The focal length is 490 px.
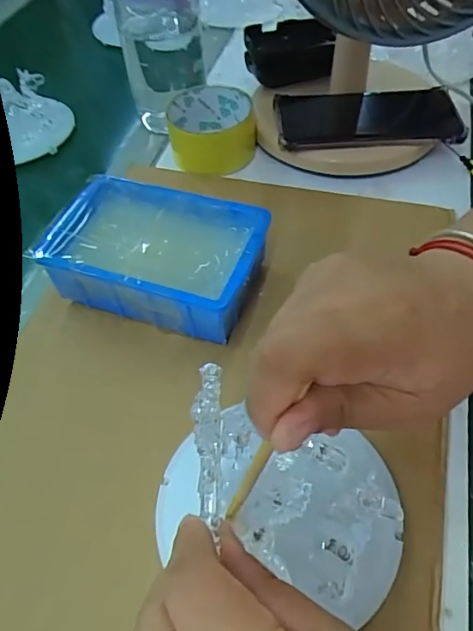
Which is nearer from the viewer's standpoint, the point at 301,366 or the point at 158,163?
the point at 301,366

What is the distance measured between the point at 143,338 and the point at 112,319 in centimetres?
2.8

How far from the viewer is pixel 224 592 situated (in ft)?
0.454

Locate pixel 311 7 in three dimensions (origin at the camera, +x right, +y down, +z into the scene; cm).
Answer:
(4.8, -19.8, 31.6)

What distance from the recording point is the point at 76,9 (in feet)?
2.873

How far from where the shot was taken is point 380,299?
16.2 cm

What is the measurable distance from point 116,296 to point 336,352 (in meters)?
0.221

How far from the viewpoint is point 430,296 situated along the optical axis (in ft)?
0.551

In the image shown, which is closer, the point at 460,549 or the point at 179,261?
the point at 460,549

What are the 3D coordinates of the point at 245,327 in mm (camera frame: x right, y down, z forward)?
(7, 8, 358)

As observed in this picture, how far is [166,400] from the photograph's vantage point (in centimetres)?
34.4

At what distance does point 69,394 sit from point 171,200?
0.522ft

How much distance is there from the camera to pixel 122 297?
1.104 feet

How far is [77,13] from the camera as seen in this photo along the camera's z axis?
2.877ft

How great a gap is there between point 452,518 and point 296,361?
7.28 inches

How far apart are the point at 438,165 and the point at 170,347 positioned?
30.1 cm

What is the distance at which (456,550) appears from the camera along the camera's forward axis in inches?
10.33

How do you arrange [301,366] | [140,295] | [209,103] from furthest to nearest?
[209,103] → [140,295] → [301,366]

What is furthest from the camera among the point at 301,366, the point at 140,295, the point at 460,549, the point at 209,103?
the point at 209,103

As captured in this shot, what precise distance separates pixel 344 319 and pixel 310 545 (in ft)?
0.488

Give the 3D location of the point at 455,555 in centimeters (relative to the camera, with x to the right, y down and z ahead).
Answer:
(11.6, 12.8, 26.1)

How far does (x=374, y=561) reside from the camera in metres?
0.248

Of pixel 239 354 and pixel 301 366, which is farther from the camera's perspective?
pixel 239 354
